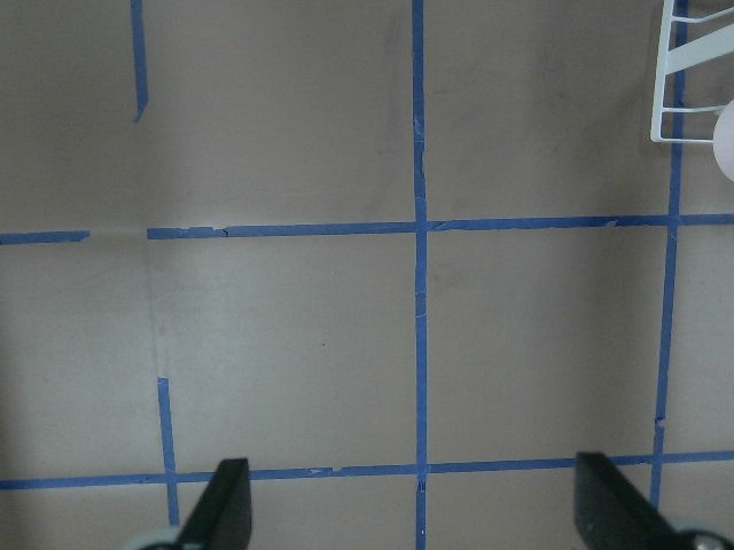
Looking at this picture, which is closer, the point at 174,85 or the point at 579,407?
the point at 174,85

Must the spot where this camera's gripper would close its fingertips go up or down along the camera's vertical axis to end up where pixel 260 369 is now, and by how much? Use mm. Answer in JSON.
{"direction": "down", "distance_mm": 33}

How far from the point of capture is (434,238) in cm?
49.3

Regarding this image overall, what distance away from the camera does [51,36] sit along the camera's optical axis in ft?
1.493

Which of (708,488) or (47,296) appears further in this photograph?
(708,488)

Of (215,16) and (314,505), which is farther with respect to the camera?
(314,505)

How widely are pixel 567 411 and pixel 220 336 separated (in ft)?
1.130

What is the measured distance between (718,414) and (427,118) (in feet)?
1.354

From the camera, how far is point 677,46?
47.5 cm

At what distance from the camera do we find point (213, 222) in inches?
19.04

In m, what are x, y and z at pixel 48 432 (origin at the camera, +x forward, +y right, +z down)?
(0.506, -0.312, 0.155)

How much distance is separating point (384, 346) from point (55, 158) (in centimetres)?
34.2

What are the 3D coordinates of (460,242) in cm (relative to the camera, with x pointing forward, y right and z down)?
(49.5, 8.1, -2.7)

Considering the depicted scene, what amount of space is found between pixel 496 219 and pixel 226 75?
0.274m

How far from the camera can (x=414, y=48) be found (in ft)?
1.536

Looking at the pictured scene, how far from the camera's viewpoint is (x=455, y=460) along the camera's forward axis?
52.5 cm

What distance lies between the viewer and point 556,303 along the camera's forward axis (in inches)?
19.93

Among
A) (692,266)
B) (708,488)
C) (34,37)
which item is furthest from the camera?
(708,488)

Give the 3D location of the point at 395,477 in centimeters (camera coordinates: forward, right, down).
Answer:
(52.6, 2.1, 20.4)

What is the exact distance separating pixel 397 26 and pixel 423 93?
0.061 metres

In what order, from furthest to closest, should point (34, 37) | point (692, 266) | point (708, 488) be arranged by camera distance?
point (708, 488)
point (692, 266)
point (34, 37)

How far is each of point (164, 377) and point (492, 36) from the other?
0.435m

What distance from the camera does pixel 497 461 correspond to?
20.75 inches

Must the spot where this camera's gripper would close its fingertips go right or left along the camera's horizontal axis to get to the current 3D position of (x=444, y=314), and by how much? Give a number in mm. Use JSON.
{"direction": "right", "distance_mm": 56}

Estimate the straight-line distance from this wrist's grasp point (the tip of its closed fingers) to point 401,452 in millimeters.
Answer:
382

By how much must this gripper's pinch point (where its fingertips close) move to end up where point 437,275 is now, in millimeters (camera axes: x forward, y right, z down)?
(338, 49, -56)

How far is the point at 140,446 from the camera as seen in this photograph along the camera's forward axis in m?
0.511
